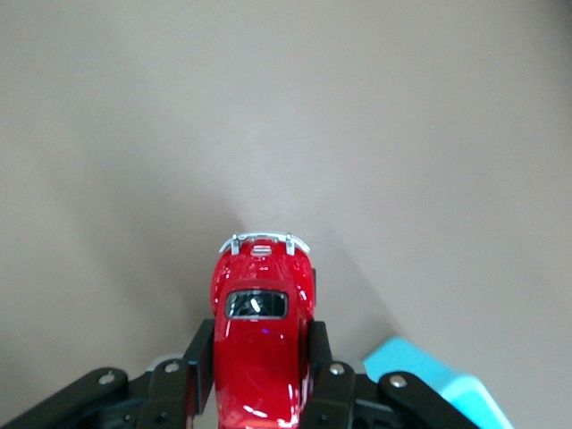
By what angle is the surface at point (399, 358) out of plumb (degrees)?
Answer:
6°
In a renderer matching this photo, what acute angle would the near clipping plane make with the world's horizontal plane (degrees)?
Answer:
8°
